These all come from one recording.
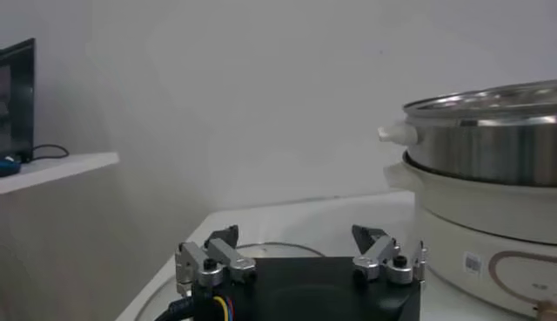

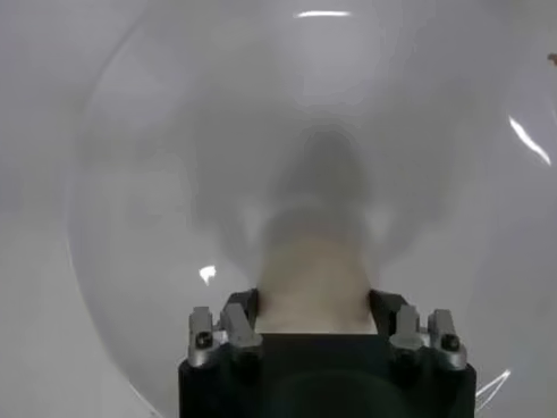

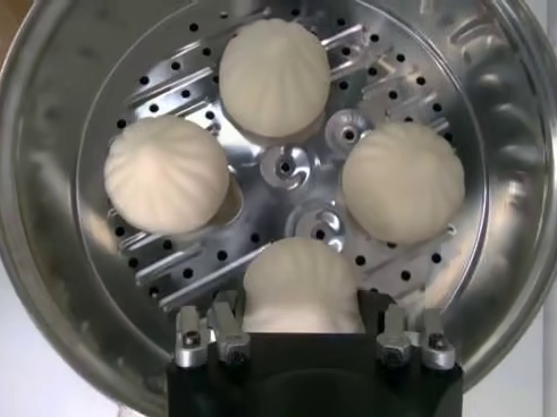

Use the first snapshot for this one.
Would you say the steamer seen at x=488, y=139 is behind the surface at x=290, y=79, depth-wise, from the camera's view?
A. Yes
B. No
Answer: B.
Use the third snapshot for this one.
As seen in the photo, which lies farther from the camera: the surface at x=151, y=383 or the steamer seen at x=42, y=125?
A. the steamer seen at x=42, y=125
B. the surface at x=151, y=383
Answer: A.
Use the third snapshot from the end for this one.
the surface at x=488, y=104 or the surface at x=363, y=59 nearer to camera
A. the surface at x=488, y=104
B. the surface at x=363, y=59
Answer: A.
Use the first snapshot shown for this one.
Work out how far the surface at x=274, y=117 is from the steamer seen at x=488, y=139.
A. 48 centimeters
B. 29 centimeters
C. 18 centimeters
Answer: A.
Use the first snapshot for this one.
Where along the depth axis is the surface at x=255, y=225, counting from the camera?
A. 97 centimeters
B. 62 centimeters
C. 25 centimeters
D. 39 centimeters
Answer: B.
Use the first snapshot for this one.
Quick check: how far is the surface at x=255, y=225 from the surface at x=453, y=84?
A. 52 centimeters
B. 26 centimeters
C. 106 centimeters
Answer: A.
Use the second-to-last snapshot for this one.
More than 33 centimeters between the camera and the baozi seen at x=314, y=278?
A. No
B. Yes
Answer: A.
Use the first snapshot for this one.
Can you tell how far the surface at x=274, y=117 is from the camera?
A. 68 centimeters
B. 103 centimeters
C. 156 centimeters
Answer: A.
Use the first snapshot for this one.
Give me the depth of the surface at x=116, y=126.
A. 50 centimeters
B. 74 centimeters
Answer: B.
